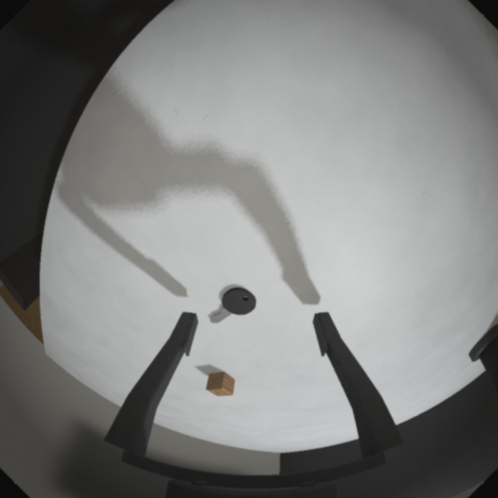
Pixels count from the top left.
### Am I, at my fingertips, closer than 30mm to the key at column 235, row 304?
Yes

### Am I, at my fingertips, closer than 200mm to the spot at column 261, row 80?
Yes

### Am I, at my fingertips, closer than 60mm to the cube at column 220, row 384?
No

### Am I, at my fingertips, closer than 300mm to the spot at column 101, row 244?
Yes

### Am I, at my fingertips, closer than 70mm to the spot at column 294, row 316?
Yes

